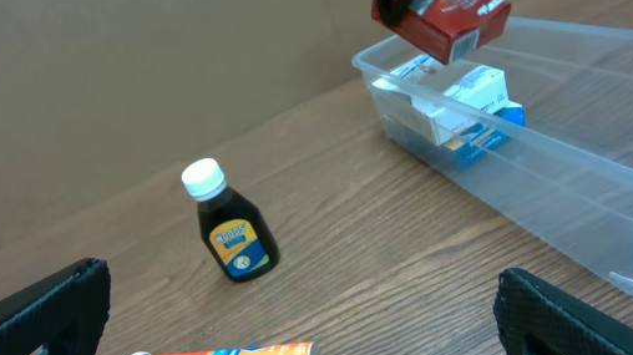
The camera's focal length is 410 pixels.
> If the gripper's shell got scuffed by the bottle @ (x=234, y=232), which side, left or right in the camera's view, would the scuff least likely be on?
Right
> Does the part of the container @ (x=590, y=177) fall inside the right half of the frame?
Yes
